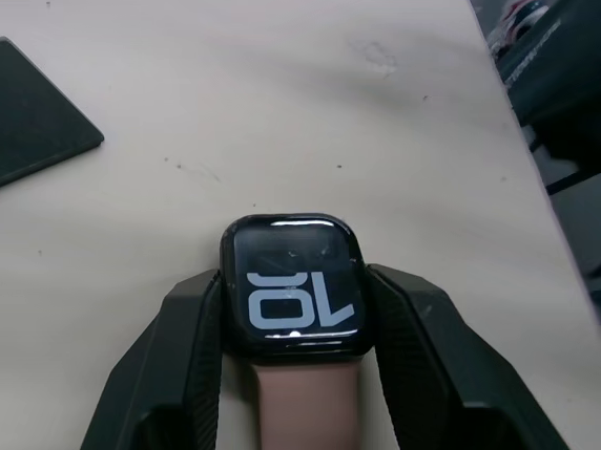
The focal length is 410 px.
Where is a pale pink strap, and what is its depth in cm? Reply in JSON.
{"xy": [310, 444], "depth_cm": 8.4}
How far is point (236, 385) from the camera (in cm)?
9.2
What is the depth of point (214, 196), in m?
0.126
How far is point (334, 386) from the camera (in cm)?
8.8
